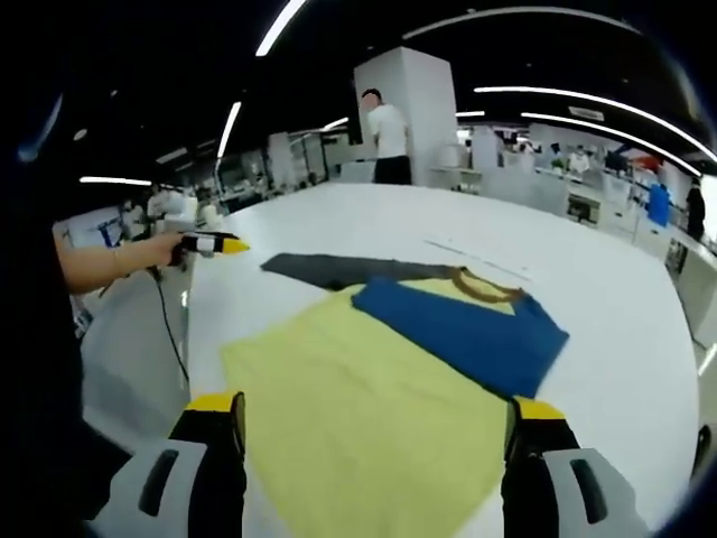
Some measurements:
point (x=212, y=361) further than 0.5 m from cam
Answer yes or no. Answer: No.
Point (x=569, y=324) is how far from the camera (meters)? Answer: 0.264 m.
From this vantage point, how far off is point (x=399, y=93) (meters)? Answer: 2.267 m.
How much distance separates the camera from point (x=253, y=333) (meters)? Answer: 0.350 m.
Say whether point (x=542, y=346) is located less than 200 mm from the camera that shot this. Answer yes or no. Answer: No.
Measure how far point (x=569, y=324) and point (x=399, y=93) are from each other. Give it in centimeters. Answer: 321.4 cm.
